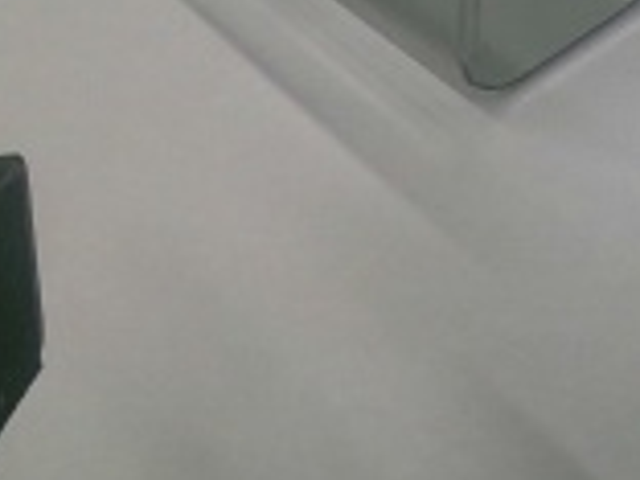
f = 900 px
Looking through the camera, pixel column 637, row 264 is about 0.15 meters away.
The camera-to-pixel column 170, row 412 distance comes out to 0.14 meters.
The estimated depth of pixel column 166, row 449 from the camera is 0.14 meters.
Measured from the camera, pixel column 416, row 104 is 0.17 meters away.
